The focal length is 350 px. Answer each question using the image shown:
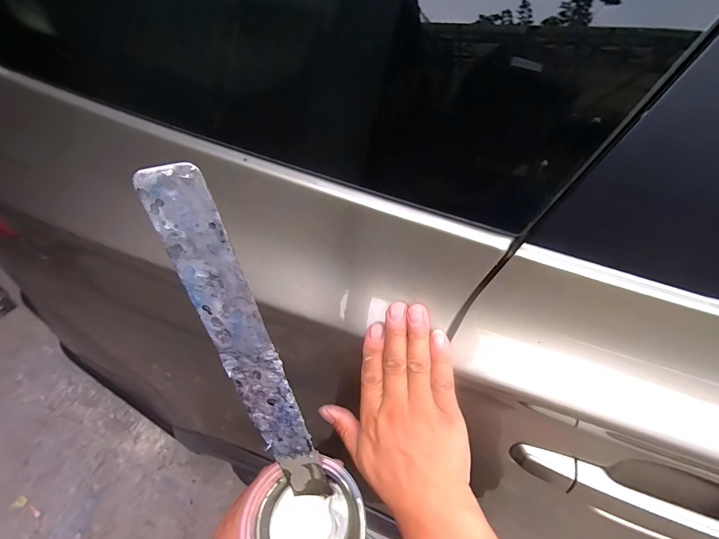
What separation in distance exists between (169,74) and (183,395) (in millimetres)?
621

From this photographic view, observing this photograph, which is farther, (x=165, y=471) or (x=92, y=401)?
(x=92, y=401)

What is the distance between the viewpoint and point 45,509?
3.846ft

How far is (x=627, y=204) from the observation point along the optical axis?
0.234 m

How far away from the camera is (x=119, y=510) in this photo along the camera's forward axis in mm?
1184

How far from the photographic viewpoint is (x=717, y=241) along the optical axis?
0.220 m

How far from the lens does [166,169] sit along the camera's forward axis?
0.497ft

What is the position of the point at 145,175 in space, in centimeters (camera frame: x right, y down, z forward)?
(-9.5, -4.2, 15.4)

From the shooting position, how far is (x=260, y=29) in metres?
0.752

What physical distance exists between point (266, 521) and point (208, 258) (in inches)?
9.07

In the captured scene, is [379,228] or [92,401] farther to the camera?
[92,401]

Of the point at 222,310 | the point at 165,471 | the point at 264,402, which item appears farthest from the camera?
the point at 165,471

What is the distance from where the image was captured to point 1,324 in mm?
1481

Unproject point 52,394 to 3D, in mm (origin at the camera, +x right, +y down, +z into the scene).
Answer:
(-1221, 496, 1378)

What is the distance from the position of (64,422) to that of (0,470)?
0.693 ft

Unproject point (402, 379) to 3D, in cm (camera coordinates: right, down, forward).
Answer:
(3.5, 8.9, 28.2)

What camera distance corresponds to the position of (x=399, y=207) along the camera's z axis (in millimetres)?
302

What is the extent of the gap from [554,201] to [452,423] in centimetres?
18.0

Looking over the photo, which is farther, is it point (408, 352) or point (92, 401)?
point (92, 401)

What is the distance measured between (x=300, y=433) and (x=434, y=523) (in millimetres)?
113

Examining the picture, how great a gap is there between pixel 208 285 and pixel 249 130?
77.4 centimetres

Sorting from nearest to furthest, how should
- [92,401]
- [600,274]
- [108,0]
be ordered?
1. [600,274]
2. [108,0]
3. [92,401]

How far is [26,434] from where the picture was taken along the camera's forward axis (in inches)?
51.04
